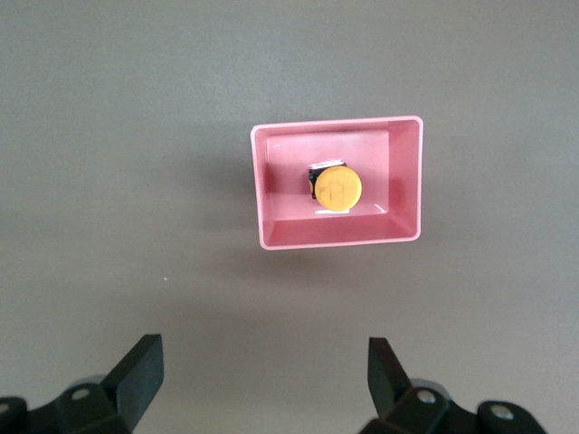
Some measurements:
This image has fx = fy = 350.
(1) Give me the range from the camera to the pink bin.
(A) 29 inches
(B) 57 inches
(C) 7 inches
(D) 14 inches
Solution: (D)
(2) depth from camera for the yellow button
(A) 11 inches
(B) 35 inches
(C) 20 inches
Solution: (A)
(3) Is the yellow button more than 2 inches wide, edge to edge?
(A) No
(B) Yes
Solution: (A)
